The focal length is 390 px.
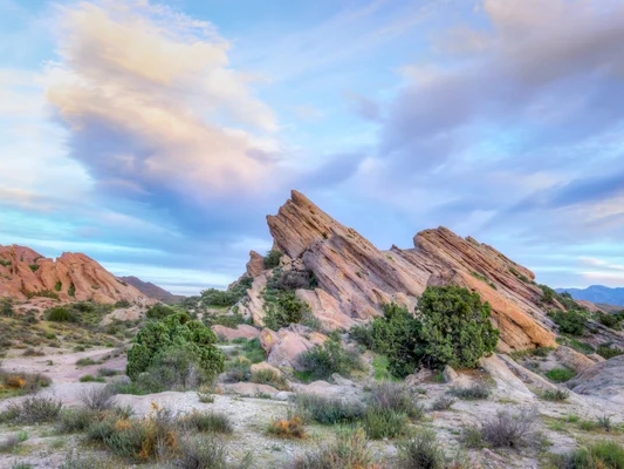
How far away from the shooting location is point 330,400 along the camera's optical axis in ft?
34.5

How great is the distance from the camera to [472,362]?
16711 mm

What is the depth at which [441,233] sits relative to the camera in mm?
59502

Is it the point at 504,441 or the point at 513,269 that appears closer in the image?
the point at 504,441

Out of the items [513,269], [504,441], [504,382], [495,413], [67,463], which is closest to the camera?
[67,463]

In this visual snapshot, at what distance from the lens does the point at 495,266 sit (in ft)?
178

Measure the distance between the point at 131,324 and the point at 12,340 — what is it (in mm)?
17022

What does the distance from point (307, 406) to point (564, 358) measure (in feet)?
64.2

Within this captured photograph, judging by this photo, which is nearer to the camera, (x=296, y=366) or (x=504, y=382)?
(x=504, y=382)

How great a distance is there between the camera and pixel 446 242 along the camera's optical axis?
58.0m

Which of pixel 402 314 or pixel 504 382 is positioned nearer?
pixel 504 382

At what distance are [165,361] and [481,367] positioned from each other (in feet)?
43.2

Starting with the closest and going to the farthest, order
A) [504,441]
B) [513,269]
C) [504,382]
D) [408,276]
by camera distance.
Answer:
1. [504,441]
2. [504,382]
3. [408,276]
4. [513,269]

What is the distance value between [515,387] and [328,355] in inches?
334

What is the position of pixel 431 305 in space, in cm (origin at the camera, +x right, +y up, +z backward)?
(558, -332, -1825)

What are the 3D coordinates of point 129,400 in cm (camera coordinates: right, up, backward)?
(-474, -432, -1040)

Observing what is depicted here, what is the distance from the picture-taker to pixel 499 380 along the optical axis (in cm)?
1541

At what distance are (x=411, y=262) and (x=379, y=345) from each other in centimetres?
3632

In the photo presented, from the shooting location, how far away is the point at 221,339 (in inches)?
1180

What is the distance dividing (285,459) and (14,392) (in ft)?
46.7

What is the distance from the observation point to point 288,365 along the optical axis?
20.3 meters

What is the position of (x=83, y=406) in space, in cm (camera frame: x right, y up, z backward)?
(-577, -435, -1014)

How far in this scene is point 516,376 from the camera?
16.6 metres
